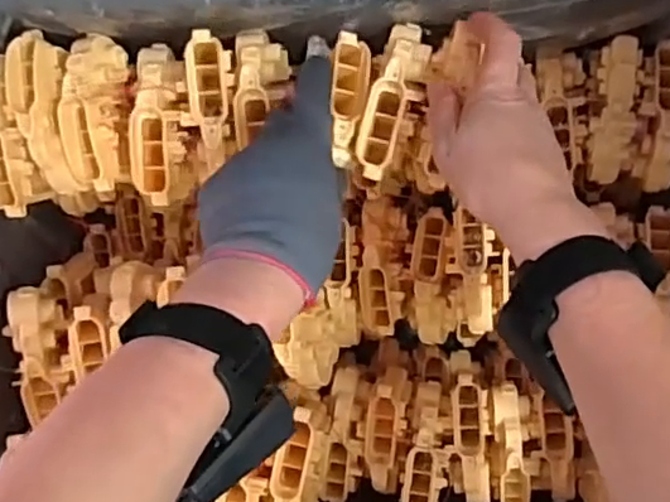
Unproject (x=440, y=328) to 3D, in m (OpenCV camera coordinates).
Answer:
(0.084, 0.061, 0.560)

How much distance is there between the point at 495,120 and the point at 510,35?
0.228ft

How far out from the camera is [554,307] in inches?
13.07

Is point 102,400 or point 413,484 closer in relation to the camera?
point 102,400

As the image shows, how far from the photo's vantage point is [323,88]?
0.439 metres

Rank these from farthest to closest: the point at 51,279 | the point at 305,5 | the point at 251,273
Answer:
the point at 51,279, the point at 305,5, the point at 251,273

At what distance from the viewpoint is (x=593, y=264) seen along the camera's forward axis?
0.337m

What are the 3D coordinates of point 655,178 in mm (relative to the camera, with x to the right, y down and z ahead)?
(234, -53, 515)

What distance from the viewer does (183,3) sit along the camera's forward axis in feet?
1.461

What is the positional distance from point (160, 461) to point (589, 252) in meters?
0.213

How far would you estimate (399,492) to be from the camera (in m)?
0.551

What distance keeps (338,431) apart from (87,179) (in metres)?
0.248

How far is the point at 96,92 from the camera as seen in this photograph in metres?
0.482

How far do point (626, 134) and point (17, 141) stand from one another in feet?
1.332

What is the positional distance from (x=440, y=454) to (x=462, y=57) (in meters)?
0.286

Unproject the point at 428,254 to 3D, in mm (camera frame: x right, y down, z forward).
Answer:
(73, 3, 556)

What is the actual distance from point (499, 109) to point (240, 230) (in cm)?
15.2

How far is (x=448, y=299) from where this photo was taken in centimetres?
55.8

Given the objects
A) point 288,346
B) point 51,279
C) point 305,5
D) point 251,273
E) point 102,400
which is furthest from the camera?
point 51,279

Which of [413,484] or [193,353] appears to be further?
[413,484]

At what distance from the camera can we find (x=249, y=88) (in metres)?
0.462

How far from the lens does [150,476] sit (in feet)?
0.920
